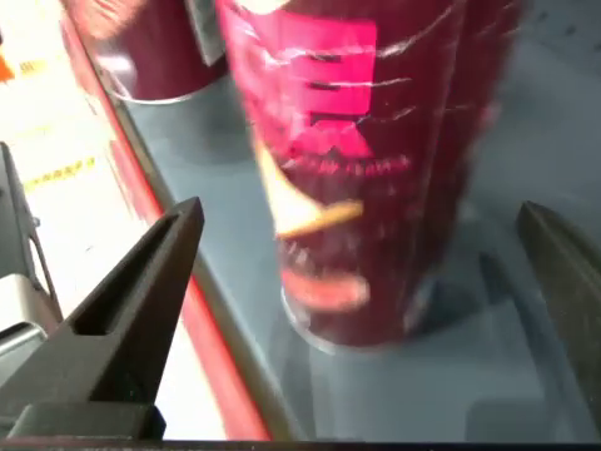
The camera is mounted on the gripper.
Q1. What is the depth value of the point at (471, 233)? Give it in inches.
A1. 8.6 inches

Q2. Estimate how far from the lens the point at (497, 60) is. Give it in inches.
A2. 3.2 inches

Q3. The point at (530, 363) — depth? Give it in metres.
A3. 0.174 metres

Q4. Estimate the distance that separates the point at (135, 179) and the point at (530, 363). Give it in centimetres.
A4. 23.2 centimetres

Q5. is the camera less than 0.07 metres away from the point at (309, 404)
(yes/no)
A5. no

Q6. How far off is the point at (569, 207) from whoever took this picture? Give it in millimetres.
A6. 226 millimetres

